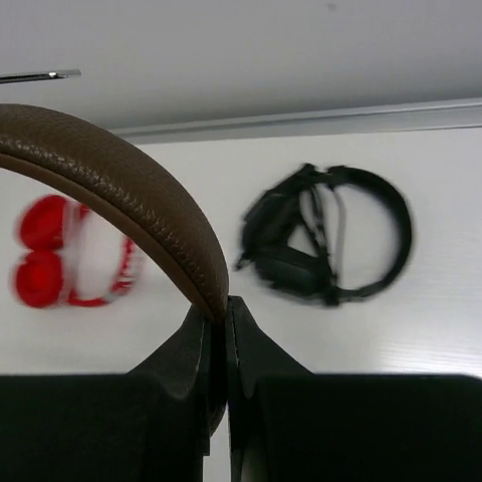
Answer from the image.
To list the brown headband at [54, 148] after the black headphones at [300, 273] when naming things across the image from one edge to the other, which edge, right or left, do you begin at? Right.
In a depth map coloured red for near and blue for far, would the brown headband at [54, 148] be bluer than the red headphones at [50, 223]? No.
Was the camera aimed too far left to have the brown headband at [54, 148] centred? No.
Making a two-panel strip of the red headphones at [50, 223] and the black headphones at [300, 273] arranged as they are in the photo, which panel goes on the right, the red headphones at [50, 223] or the black headphones at [300, 273]? The black headphones.
Pushing a blind up over this picture from the bottom, which disappears first: the black headphones at [300, 273] or the brown headband at [54, 148]? The black headphones.
